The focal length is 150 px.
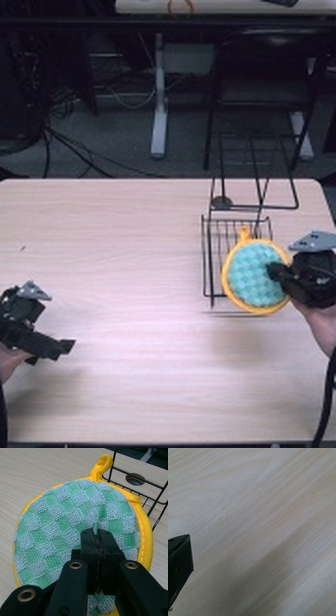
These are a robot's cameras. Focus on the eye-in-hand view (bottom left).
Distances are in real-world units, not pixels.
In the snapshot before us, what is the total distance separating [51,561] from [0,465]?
0.400m

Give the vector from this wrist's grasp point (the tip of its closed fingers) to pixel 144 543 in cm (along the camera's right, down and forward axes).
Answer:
(3.8, 0.2, 0.1)

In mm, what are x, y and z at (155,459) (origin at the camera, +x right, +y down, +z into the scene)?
(672, -686, 1438)

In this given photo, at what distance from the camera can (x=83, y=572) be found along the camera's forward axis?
6.6cm

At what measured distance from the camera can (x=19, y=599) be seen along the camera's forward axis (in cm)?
5.5

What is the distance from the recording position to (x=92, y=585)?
0.079 m

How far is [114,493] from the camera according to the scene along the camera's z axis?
123mm

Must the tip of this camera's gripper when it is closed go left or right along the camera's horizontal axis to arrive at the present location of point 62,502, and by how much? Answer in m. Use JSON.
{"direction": "left", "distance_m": 0.025}

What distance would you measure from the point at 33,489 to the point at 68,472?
4.00 inches

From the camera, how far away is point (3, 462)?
40.9 centimetres

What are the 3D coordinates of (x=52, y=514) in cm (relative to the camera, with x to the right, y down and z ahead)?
(-2.7, -1.5, 13.0)

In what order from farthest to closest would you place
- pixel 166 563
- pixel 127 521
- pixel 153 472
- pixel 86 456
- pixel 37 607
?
pixel 86 456, pixel 153 472, pixel 166 563, pixel 127 521, pixel 37 607

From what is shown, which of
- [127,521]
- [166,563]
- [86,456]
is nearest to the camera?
[127,521]

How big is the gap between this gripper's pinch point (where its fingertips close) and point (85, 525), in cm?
1.3

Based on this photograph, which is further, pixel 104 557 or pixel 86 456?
pixel 86 456

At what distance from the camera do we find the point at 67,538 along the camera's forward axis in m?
0.117

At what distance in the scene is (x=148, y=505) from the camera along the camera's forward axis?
1.094 feet

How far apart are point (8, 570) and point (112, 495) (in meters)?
0.214

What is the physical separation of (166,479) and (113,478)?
0.132 metres

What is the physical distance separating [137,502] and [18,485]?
31.1cm

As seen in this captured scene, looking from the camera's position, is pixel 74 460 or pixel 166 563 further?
pixel 74 460

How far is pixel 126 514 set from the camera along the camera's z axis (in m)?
0.113

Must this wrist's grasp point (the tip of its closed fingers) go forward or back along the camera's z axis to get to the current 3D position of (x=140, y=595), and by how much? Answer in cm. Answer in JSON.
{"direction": "back", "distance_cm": 5.9}

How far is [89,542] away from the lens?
8.8 centimetres

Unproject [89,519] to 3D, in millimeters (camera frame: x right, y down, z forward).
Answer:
(4, -10, 114)

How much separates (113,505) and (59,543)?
0.171 feet
